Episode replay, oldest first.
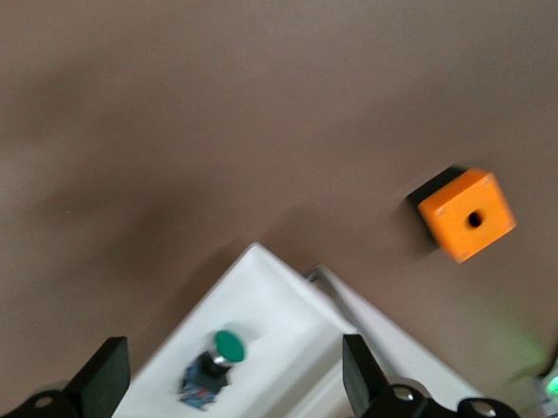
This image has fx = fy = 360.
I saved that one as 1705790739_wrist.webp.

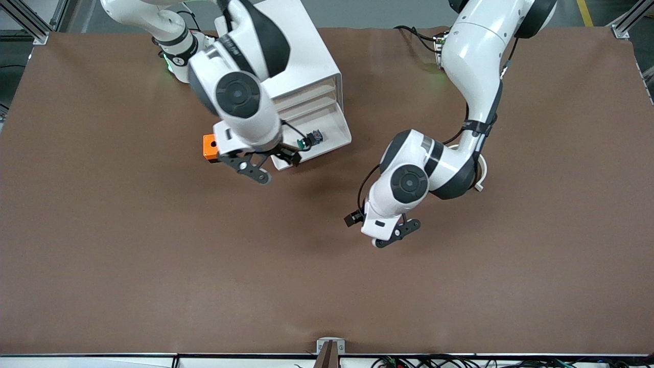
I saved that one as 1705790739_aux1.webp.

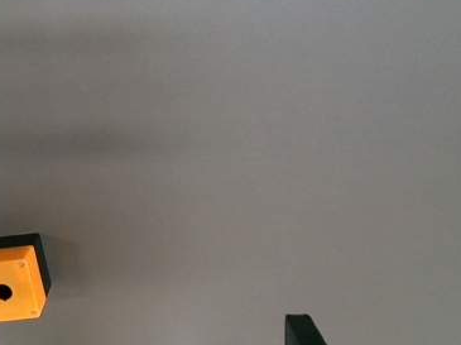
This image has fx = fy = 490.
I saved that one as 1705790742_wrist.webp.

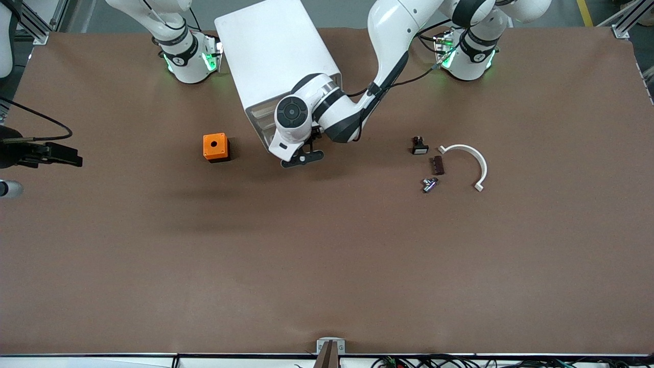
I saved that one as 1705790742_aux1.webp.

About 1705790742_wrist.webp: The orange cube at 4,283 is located 438 millimetres from the end effector's fingertips.
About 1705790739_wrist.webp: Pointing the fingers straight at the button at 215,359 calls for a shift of 31 millimetres to the left and 111 millimetres down.
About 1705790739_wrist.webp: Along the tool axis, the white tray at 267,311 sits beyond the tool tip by 228 millimetres.
